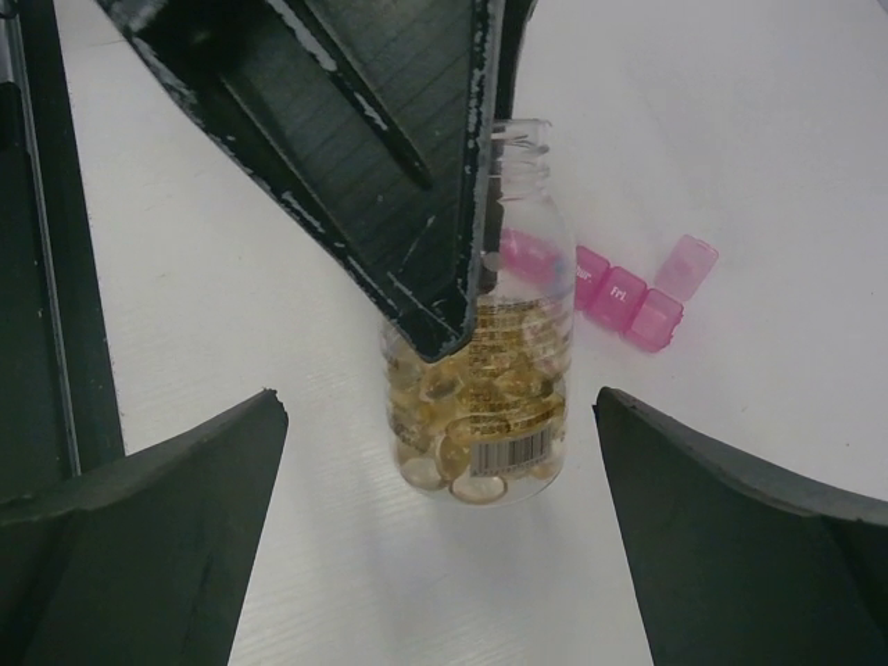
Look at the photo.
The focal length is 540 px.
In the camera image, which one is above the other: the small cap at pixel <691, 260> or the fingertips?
The small cap at pixel <691, 260>
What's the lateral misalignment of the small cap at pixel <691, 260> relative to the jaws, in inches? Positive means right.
6.5
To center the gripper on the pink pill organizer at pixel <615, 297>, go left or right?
right
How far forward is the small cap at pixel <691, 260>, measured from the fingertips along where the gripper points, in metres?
0.188
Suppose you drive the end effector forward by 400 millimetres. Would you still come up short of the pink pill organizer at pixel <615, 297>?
No
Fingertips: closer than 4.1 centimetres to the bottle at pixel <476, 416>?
Yes
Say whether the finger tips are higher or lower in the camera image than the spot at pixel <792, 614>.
Higher
